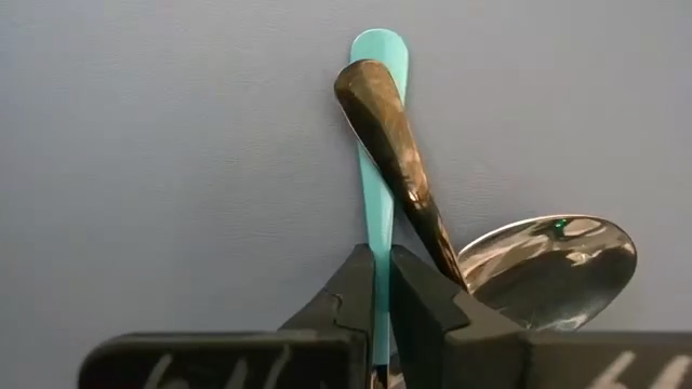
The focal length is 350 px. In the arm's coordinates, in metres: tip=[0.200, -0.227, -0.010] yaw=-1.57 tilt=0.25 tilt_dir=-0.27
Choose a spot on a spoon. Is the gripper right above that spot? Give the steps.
Spoon: at (546, 269)
Going straight down, the gripper lands at: (380, 257)
Error right in the image ≈ 0.047 m
Error up in the image ≈ -0.001 m
Image right, in the arm's axes = (cos(yaw), sin(yaw)) = (cos(-1.57), sin(-1.57)) = (0.001, -1.000)
Image up, in the arm's axes = (-sin(yaw), cos(yaw)) = (1.000, 0.001)
Move = error right × image right + error up × image up = 0.047 × (0.001, -1.000) + (-0.001) × (1.000, 0.001) = (-0.001, -0.047) m
Target = tip + move = (0.200, -0.227) + (-0.001, -0.047) = (0.199, -0.274) m
Distance to move = √((-0.001)² + (-0.047)²) = 0.047 m
Lined up (within 0.02 m)? 0.047 ≥ 0.02, so no
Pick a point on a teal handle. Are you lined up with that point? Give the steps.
Teal handle: at (378, 43)
Going straight down, the gripper lands at: (380, 257)
Error right in the image ≈ -0.001 m
Error up in the image ≈ 0.064 m
Image right, in the arm's axes = (cos(yaw), sin(yaw)) = (cos(-1.57), sin(-1.57)) = (0.001, -1.000)
Image up, in the arm's axes = (-sin(yaw), cos(yaw)) = (1.000, 0.001)
Move = error right × image right + error up × image up = -0.001 × (0.001, -1.000) + 0.064 × (1.000, 0.001) = (0.064, 0.001) m
Target = tip + move = (0.200, -0.227) + (0.064, 0.001) = (0.264, -0.226) m
Distance to move = √(0.064² + 0.001²) = 0.064 m
Lined up (within 0.02 m)? 0.064 ≥ 0.02, so no
